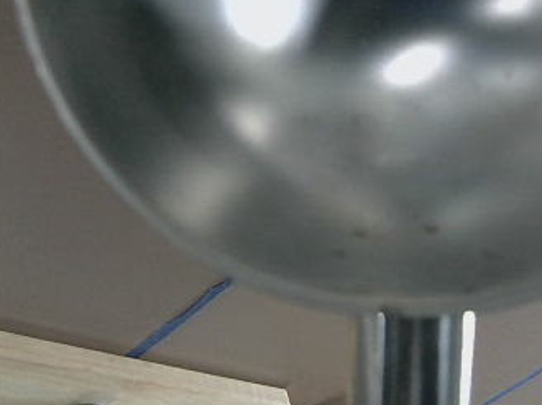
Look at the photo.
camera distance: pixel (284, 53) less than pixel (284, 376)? Return a boolean.
True
How far does the camera sit from pixel (240, 256) (centimetres)?
Roughly 11.4 cm.
What's the camera depth reading for pixel (288, 151) (centimetres)?
Roughly 12.1 cm.
Distance of pixel (229, 113) from the lens (centimetres)?
Roughly 12.2 cm.
